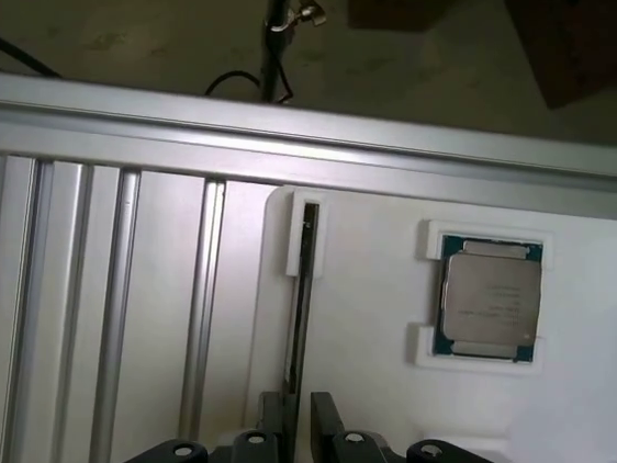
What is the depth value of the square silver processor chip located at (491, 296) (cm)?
Maybe 18.3 cm.
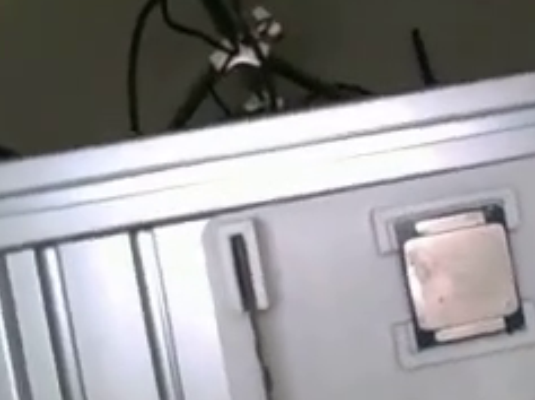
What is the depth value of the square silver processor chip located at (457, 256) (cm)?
Maybe 35.1 cm.
